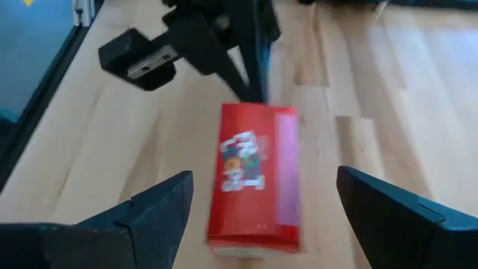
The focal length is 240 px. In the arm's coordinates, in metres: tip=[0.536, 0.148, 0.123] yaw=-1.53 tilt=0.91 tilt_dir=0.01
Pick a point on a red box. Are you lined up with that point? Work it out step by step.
Red box: at (255, 215)
Going straight down, the gripper lands at: (267, 175)
Gap right in the image: about -0.006 m
Gap up in the image: about -0.018 m
Image right, in the arm's axes = (cos(yaw), sin(yaw)) = (cos(-1.53), sin(-1.53)) = (0.041, -0.999)
Image up, in the arm's axes = (-sin(yaw), cos(yaw)) = (0.999, 0.041)
Move = gap right * image right + gap up * image up = -0.006 * (0.041, -0.999) + (-0.018) * (0.999, 0.041) = (-0.018, 0.005) m
Goal = tip + move = (0.536, 0.148) + (-0.018, 0.005) = (0.518, 0.153) m
Length of the move = sqrt((-0.018)^2 + 0.005^2) = 0.019 m
Lined up (within 0.02 m)? 0.019 < 0.02, so yes
